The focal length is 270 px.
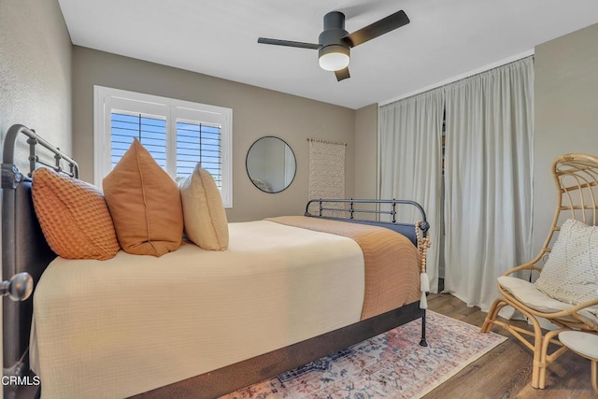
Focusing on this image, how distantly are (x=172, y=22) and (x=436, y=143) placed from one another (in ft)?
9.80

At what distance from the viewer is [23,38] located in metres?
1.22

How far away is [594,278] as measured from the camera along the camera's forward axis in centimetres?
170

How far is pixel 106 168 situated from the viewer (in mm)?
2652

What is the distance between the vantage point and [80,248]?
42.0 inches

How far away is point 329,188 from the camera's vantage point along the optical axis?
162 inches

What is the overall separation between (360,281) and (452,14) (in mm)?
2059

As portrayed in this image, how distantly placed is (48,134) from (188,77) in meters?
1.69

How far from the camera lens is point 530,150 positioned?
2.55 metres

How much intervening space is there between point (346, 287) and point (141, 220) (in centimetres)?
110

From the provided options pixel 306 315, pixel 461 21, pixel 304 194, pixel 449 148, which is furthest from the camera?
pixel 304 194

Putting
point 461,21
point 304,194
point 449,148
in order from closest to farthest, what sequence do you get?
point 461,21
point 449,148
point 304,194

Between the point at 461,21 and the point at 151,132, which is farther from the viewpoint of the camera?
the point at 151,132

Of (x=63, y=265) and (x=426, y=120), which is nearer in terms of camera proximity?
(x=63, y=265)

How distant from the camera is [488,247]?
2785 mm

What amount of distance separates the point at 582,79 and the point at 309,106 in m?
2.77

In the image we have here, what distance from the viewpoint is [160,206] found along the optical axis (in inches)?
49.9

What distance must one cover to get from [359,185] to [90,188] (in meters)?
3.67

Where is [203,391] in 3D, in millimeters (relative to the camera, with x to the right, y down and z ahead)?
(-399, 799, 1141)

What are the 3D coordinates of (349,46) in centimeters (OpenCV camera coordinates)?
(37, -111, 199)

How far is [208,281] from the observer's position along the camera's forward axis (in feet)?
3.75

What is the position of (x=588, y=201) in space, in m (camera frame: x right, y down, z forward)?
(2.30, 0.01, 2.17)
